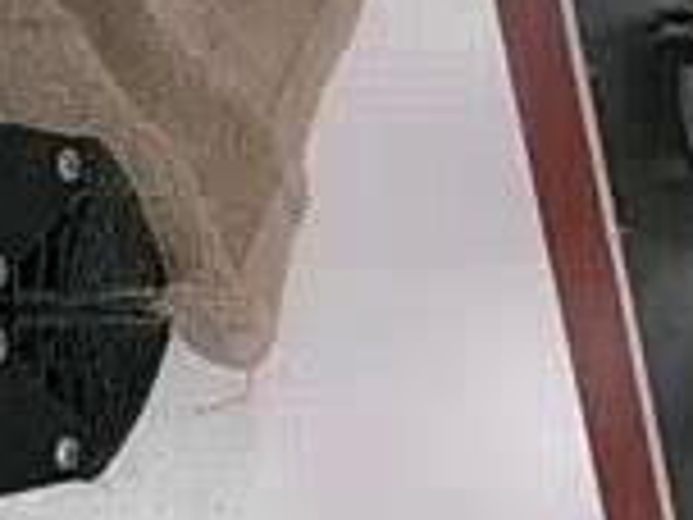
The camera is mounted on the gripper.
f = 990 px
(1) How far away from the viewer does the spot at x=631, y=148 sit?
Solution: ~130.9 inches
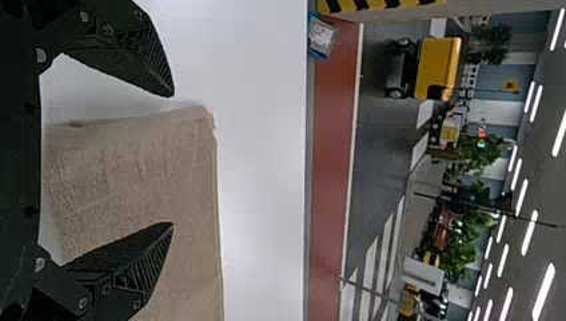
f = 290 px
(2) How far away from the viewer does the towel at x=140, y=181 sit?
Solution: ~11.2 inches
